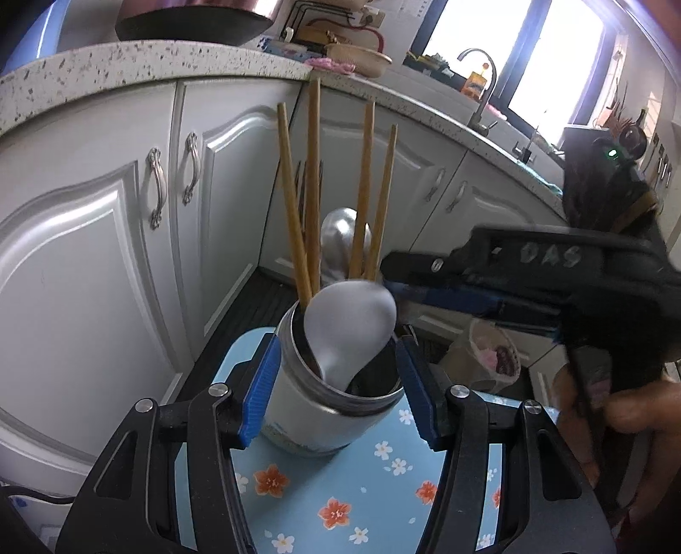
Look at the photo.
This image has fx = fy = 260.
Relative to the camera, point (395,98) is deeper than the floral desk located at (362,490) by 30.2 centimeters.
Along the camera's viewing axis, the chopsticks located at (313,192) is 12.1 centimeters out.
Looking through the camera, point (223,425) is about 6.3 centimeters away.
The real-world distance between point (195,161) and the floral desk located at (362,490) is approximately 39.6 centimeters.
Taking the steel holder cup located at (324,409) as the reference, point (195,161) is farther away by 15.7 centimeters.
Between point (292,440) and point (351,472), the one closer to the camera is point (292,440).
